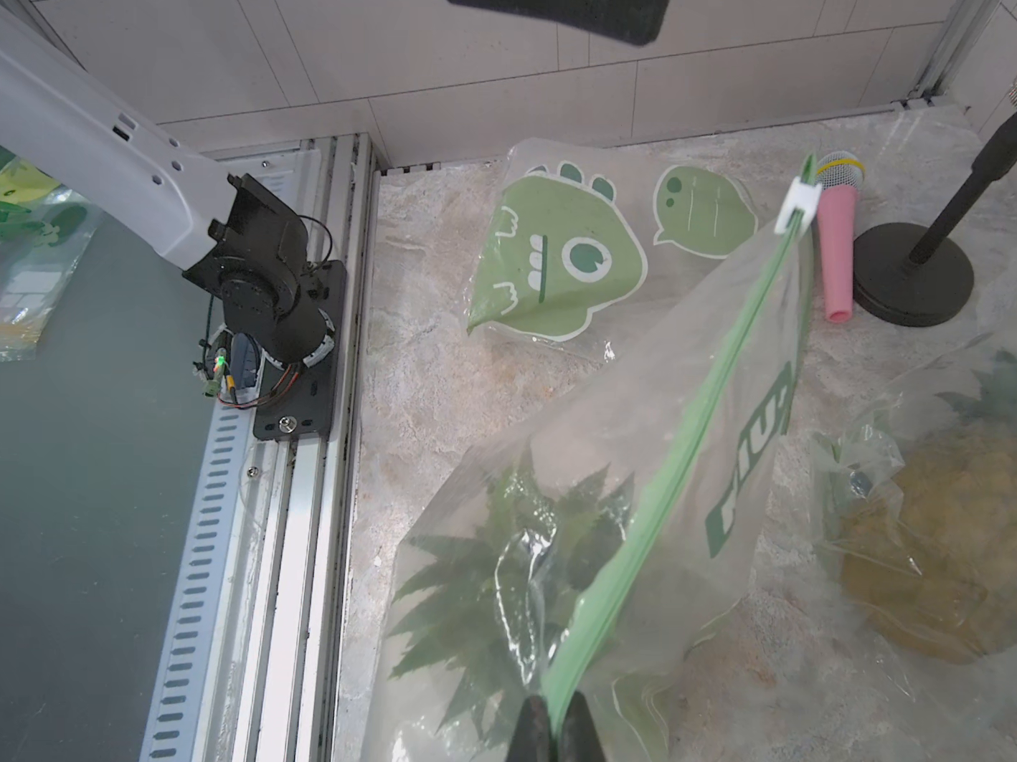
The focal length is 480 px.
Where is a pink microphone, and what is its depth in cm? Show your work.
Location: (840, 168)
Edges: (838, 322), (841, 152)
Apparent span = sqrt((841 - 838)**2 + (322 - 152)**2) = 170 px
True span ~ 16.7 cm
Distance = focal length * true span / apparent span = 480 * 16.7 / 170 = 47.2 cm
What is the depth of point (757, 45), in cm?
59.8
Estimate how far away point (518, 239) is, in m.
0.422
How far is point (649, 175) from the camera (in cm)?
47.3
